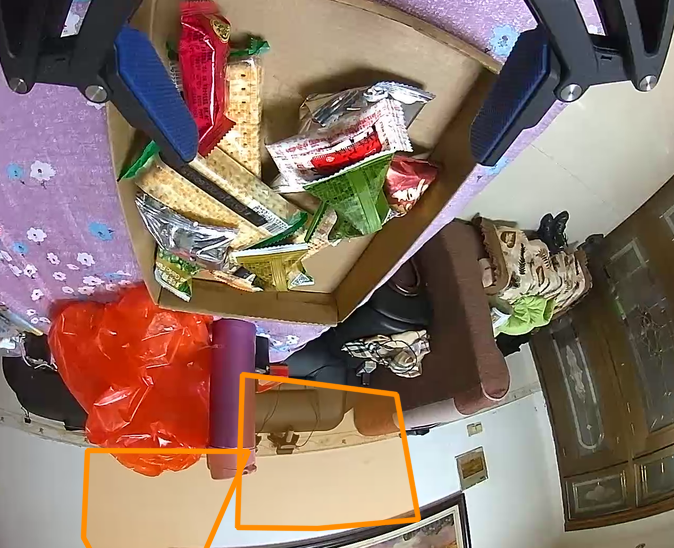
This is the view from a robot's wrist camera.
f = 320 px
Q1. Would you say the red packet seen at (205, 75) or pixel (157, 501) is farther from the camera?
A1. It would be pixel (157, 501).

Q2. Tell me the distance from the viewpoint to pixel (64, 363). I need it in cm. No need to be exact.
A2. 30 cm, roughly.

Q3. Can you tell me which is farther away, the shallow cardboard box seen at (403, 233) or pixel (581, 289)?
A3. Pixel (581, 289), it's more distant.

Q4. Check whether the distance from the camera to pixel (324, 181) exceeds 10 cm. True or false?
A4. true

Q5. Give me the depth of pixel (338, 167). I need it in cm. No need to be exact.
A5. It's roughly 17 cm from the lens.

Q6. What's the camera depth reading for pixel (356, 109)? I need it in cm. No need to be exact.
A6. The depth is 15 cm.

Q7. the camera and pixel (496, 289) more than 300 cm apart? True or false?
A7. false

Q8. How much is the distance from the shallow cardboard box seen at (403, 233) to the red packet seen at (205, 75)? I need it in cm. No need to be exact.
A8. Close to 19 cm.

